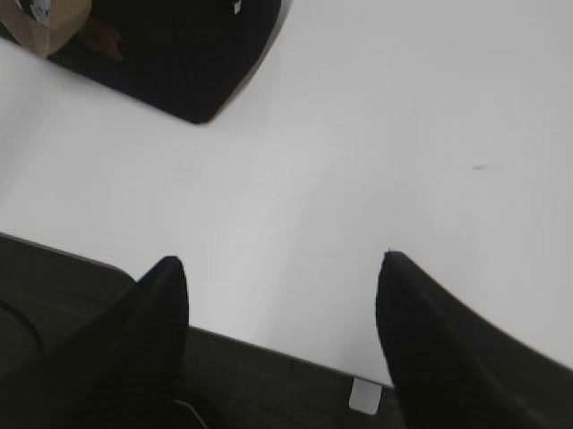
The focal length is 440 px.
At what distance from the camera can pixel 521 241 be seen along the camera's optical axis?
1.114 feet

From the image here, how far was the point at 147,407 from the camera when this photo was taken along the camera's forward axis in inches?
3.51

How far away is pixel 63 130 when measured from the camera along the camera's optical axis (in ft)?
1.246

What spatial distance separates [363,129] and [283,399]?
0.840 meters

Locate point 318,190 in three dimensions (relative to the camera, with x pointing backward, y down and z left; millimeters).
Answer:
(-357, -6, -24)

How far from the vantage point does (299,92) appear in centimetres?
38.9

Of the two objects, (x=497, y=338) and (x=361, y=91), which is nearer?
(x=497, y=338)

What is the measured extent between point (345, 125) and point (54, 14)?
228mm

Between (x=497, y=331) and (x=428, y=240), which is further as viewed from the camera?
(x=428, y=240)

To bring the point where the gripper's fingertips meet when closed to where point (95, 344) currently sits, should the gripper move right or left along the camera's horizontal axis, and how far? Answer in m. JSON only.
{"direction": "left", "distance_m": 0.032}

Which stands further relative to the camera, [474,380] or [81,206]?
[81,206]

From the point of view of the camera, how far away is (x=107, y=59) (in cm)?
34.7

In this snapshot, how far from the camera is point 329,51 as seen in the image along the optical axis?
404 mm

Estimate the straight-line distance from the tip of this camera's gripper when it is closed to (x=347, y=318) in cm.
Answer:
21.5

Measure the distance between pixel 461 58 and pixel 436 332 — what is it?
0.374 m

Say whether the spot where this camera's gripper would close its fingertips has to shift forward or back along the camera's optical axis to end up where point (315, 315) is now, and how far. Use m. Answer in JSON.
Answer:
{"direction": "forward", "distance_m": 0.202}

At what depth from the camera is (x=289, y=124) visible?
0.379 meters

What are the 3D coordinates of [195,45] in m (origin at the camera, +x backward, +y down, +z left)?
(-0.328, -0.114, 0.069)

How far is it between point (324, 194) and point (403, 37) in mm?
172

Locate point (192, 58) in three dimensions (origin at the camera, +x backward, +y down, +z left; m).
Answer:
(-0.334, -0.106, 0.073)

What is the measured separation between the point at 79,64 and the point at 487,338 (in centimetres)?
38.7

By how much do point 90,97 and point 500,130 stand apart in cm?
35.5

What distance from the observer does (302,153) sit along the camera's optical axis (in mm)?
369

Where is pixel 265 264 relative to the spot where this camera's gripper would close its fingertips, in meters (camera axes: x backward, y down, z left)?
(-0.216, 0.025, 0.017)

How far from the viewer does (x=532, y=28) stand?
408 mm
